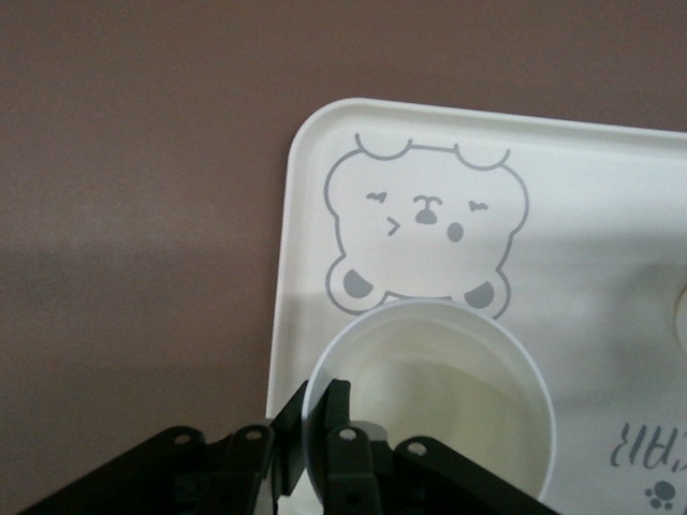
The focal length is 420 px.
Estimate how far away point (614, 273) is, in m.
0.213
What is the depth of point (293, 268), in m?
0.207
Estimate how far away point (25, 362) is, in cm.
21.0
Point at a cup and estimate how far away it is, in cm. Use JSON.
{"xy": [433, 369], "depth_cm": 19.7}
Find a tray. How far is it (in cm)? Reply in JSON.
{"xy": [547, 224], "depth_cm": 21.1}
